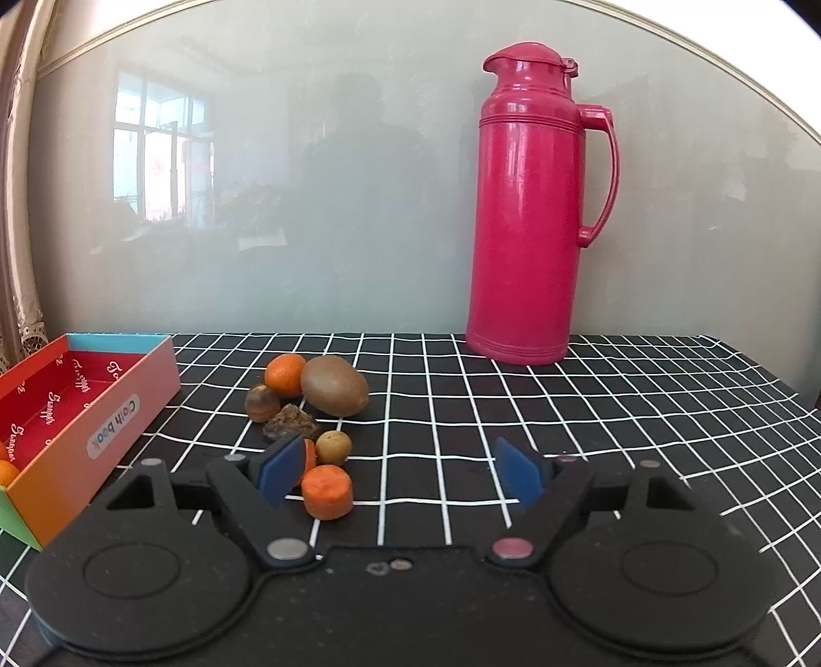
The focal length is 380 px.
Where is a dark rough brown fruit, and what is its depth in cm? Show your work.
Pixel: (334, 388)
Opposite edges: (307, 363), (360, 410)
Size in the image = sqrt((360 - 307)^2 + (410 - 363)^2) = 71 px
True size: about 6.1 cm
Distance = focal length * true size / size in the image = 380 * 6.1 / 71 = 32.6 cm
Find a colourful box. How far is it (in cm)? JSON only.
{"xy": [81, 399], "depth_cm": 30.0}
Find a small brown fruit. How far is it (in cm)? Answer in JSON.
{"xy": [334, 445], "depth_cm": 24.7}
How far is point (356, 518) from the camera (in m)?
0.214
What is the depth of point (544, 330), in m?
0.417
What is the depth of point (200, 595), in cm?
4.1
